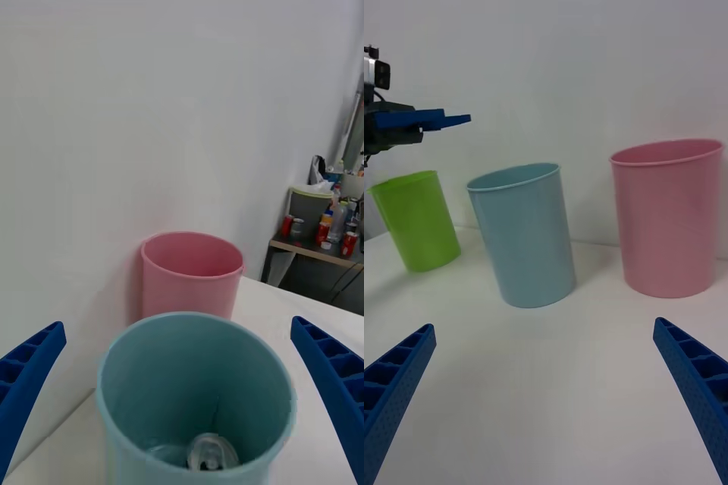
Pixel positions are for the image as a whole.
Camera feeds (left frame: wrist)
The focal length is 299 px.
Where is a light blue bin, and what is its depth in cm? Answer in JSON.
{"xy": [197, 394], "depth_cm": 36.7}
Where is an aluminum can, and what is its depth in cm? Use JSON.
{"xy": [207, 455], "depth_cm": 36.1}
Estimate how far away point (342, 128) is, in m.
3.615
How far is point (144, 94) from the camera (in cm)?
39.6
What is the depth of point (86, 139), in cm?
33.5
